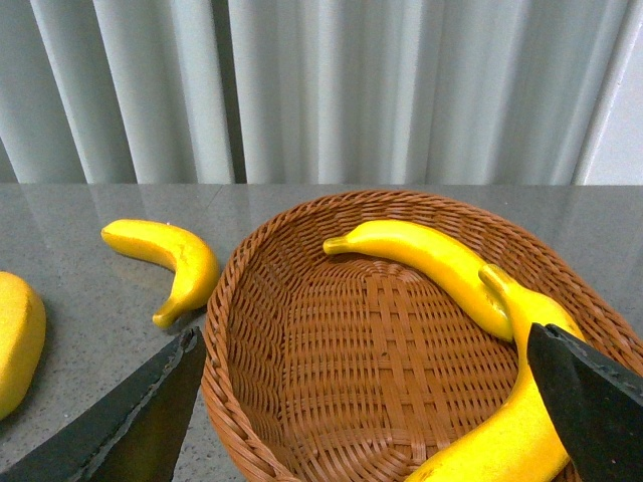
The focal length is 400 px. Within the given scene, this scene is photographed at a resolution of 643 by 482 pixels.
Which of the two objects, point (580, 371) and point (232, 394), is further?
point (232, 394)

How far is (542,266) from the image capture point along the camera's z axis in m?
0.313

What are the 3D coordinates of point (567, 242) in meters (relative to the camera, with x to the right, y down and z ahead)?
(0.286, -0.004, 0.464)

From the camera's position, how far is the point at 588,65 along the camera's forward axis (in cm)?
55.5

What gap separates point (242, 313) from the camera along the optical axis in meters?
0.278

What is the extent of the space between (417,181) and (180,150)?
39.0 cm

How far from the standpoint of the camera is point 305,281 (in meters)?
0.373

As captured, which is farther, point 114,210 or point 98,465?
point 114,210

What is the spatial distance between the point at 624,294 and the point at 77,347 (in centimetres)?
48.8

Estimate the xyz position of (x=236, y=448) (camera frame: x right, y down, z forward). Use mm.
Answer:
(-36, 86, 168)

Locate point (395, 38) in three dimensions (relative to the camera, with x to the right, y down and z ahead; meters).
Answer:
(0.100, -0.285, 0.545)

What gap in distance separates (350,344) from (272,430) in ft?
0.318

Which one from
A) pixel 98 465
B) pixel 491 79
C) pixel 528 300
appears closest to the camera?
pixel 98 465

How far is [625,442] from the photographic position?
7.3 centimetres

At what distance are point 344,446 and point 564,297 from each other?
18.5 cm

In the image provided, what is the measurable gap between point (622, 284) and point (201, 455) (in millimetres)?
410

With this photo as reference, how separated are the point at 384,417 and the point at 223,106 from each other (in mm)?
485

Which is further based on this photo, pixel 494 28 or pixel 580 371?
pixel 494 28

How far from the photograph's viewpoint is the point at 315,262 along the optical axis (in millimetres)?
392

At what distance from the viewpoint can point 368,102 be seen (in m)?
0.603

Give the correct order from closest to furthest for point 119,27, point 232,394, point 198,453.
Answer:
point 232,394 → point 198,453 → point 119,27

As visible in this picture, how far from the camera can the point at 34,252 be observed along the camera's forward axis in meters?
0.447

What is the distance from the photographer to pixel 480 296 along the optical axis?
1.007ft
